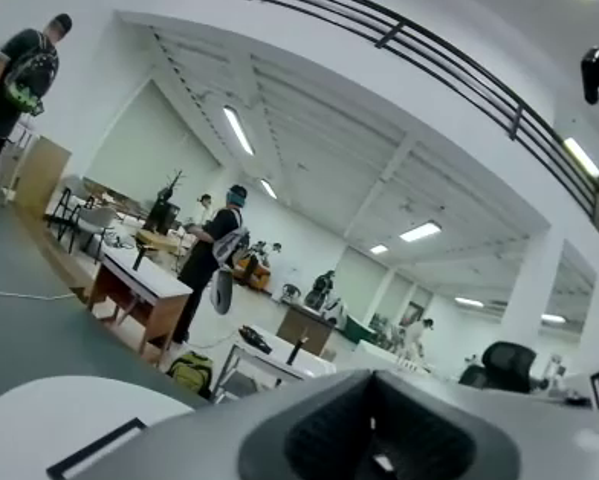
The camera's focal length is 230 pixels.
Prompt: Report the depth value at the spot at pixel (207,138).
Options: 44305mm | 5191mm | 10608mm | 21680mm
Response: 5191mm

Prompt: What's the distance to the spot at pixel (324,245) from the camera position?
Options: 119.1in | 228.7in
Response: 228.7in

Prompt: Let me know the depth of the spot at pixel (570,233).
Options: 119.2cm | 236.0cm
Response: 119.2cm

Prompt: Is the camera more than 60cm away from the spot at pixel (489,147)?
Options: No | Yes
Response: Yes

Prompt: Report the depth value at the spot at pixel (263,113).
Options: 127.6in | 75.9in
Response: 127.6in

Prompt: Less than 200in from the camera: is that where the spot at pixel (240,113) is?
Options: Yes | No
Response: Yes

